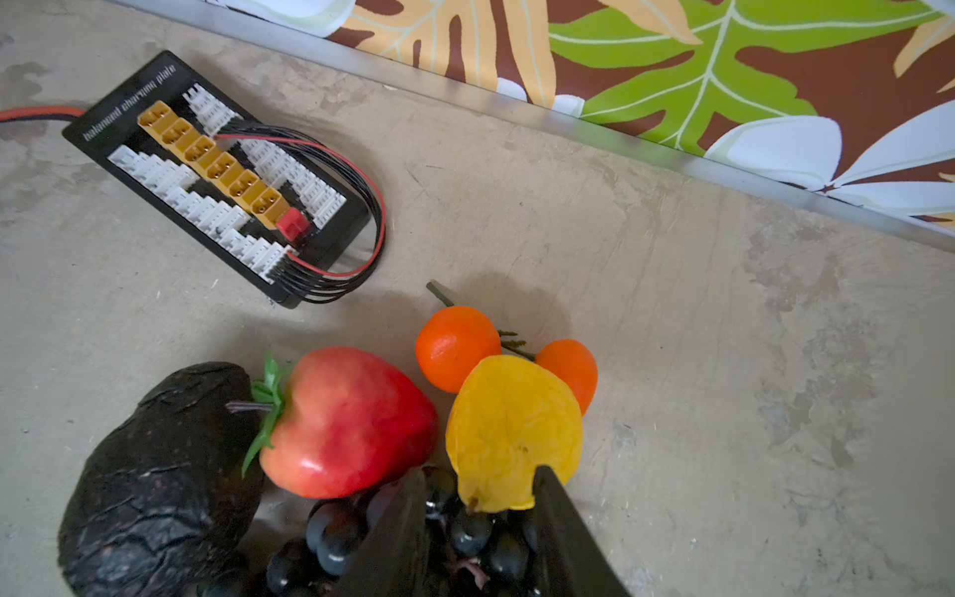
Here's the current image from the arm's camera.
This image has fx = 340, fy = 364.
<question>If the gripper were to line up with the yellow fruit at <515, 426>, would it shift left or right?</question>
<answer>right</answer>
<question>Does reaching the red fruit at <356, 430> mean moving the hand left or right?</question>
<answer>left</answer>
<question>Estimate how far from the lens the orange at <459, 339> is. (in m) Leave out the unit.</question>
<answer>0.16</answer>
<question>How far is the dark purple fruit at <472, 527> from the fingertips, broken down into sideways, up-down and forward-back in m? Leave out the unit. Positive means right and up and forward.</question>
<answer>(+0.00, -0.05, +0.02)</answer>
